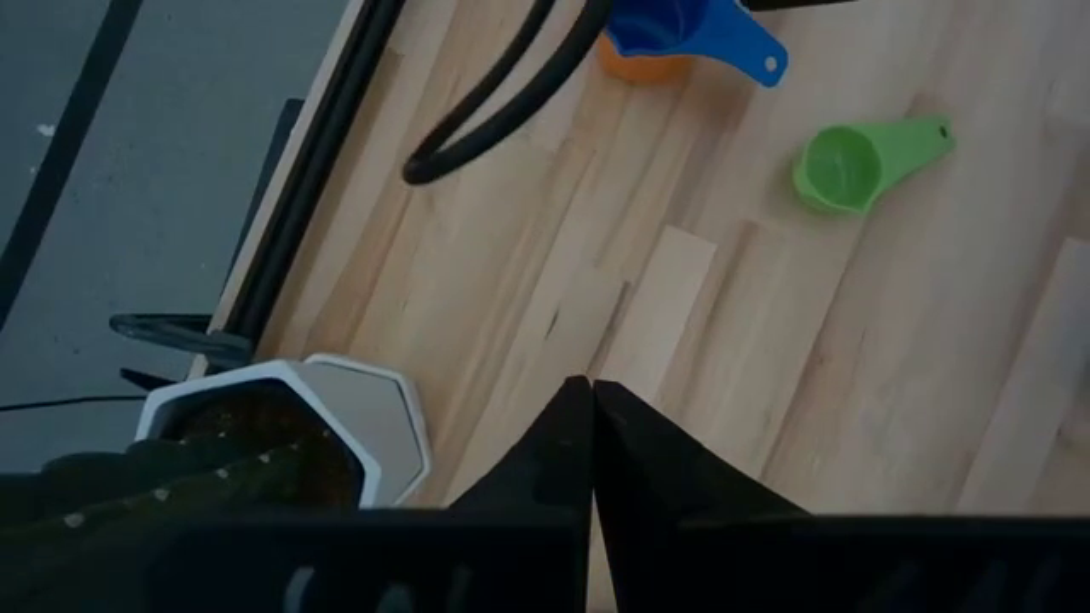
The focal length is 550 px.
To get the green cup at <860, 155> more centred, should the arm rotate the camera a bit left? No.
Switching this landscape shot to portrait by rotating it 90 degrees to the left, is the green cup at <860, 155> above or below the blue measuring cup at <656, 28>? Above.
